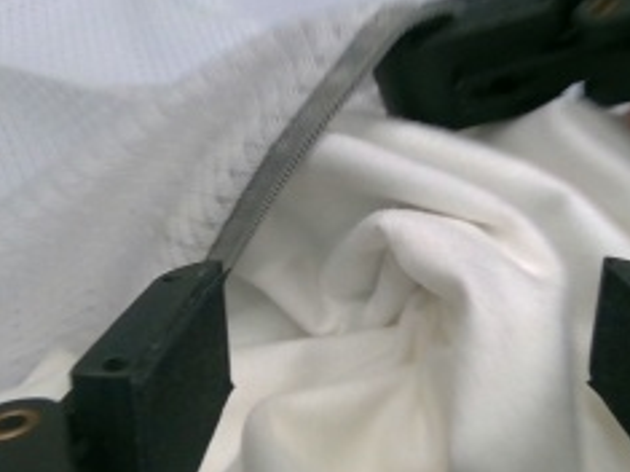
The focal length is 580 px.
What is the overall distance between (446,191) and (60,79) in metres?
0.235

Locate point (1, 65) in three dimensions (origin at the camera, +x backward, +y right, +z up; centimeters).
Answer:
(-29.6, -15.2, 8.2)

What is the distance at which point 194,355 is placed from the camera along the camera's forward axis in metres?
0.084

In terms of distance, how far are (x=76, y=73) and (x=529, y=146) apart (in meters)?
0.231

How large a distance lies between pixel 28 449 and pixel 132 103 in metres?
0.239

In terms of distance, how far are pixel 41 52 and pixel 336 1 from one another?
0.533 feet

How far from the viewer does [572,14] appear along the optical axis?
131 millimetres

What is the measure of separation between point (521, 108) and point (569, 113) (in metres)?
0.014

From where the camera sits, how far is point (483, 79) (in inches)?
5.42

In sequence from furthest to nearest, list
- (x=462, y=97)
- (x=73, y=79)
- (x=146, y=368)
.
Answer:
(x=73, y=79)
(x=462, y=97)
(x=146, y=368)

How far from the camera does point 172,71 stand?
11.71 inches

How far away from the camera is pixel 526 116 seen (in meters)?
0.144

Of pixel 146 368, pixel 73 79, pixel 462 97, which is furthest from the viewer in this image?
pixel 73 79

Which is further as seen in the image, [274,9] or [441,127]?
[274,9]

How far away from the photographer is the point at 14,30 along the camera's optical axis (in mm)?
316

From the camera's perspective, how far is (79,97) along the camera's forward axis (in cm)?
28.1

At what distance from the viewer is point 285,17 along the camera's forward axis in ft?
1.098

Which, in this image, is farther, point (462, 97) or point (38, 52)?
point (38, 52)

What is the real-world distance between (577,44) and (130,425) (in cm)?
12.0

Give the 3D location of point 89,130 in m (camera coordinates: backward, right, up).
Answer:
(-0.267, -0.099, 0.047)

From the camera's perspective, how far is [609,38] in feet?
0.410

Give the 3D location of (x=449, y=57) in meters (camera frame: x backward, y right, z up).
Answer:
(-0.136, 0.032, 0.041)
